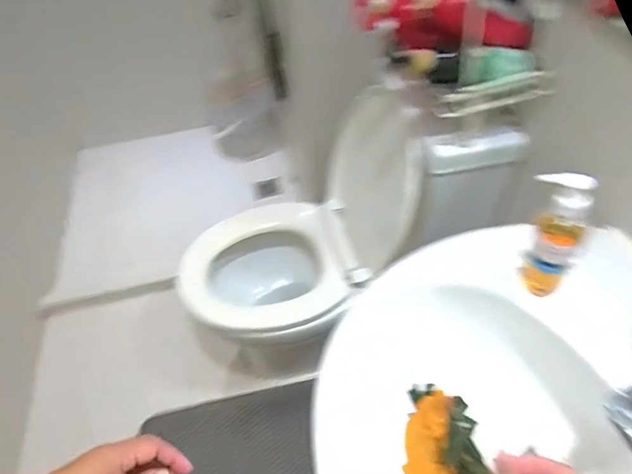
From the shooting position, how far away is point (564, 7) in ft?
2.076

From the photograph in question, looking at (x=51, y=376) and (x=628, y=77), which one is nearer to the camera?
(x=628, y=77)

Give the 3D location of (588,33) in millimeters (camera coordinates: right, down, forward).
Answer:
(381, -284, 650)

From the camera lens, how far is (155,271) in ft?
5.101

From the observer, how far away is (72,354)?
1.423 meters

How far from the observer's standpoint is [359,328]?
0.618 metres

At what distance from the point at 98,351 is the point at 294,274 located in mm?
680

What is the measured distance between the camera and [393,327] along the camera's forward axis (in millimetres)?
639

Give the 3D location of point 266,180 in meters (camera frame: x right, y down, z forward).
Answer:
(-0.211, -0.243, 1.969)

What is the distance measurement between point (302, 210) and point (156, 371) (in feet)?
2.234

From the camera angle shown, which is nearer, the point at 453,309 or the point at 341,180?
the point at 453,309

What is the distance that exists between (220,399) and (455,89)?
1.056 metres

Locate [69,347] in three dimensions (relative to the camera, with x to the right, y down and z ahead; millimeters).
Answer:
(-773, 346, 1440)

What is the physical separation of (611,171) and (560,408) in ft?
1.201

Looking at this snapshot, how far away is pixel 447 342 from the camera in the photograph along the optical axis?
2.140 feet

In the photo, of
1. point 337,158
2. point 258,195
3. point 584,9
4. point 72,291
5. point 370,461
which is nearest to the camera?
point 370,461

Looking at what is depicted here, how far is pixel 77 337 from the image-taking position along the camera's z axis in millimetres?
1463

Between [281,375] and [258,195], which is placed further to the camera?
[258,195]

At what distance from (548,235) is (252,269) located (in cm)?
90.1

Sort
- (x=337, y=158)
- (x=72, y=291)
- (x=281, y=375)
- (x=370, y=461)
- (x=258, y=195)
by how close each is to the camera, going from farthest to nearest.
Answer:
(x=258, y=195) → (x=72, y=291) → (x=281, y=375) → (x=337, y=158) → (x=370, y=461)

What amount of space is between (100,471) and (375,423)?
13.24 inches

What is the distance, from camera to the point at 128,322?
4.925 ft

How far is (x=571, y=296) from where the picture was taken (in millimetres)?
610
